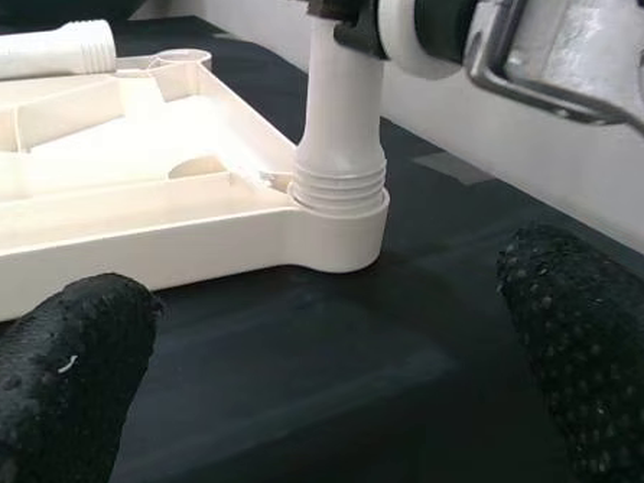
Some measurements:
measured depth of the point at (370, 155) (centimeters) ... 28.3
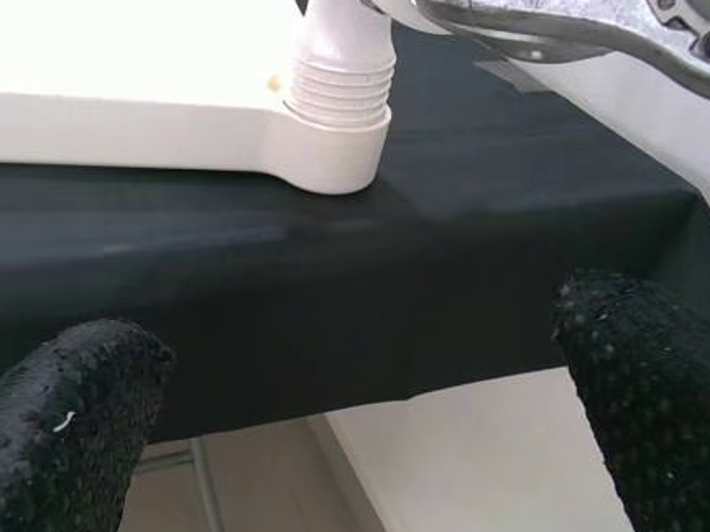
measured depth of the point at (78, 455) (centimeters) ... 7.0
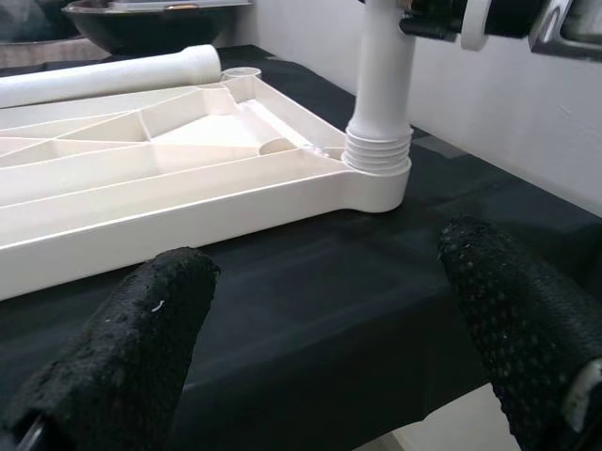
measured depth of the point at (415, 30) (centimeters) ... 22.2
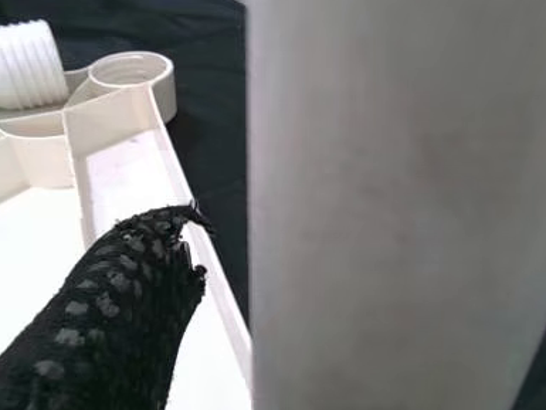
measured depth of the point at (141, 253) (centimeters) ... 8.0
